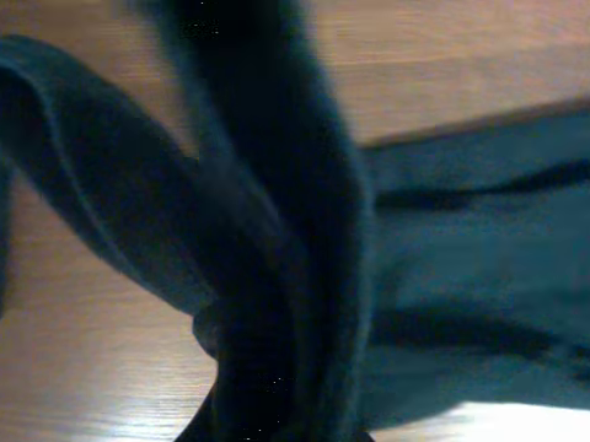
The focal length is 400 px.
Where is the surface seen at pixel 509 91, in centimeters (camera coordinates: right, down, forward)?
(14.2, -8.6, 26.9)

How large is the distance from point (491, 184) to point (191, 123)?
0.209 m

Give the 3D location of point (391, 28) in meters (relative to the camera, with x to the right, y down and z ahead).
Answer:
(0.064, -0.128, 0.266)

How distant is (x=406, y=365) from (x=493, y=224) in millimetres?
113

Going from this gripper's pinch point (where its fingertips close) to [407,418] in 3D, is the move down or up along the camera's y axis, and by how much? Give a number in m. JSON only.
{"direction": "down", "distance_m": 0.107}

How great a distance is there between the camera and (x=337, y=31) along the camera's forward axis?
0.267m

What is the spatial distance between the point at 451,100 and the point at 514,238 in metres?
0.103

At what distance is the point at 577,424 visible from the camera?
28.8 cm

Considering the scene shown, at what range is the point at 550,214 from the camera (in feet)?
0.896

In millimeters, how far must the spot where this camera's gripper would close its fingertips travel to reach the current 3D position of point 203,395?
230

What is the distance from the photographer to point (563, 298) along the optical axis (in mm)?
280

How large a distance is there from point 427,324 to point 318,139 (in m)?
0.148

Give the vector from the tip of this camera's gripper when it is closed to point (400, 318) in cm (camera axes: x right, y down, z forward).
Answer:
(7.7, 3.3, 18.2)

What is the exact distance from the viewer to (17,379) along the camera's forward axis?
297 millimetres

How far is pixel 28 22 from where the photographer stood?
0.887ft

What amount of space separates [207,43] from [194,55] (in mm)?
12

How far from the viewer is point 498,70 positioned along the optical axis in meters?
0.268

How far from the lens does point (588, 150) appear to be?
268mm

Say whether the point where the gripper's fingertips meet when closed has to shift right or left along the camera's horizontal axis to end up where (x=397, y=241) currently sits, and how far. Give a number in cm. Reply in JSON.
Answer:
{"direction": "right", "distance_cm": 7.4}

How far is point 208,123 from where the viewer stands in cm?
27.3

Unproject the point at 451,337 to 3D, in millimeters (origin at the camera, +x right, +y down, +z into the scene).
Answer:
(108, 80, 280)

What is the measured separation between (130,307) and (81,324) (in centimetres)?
4.1
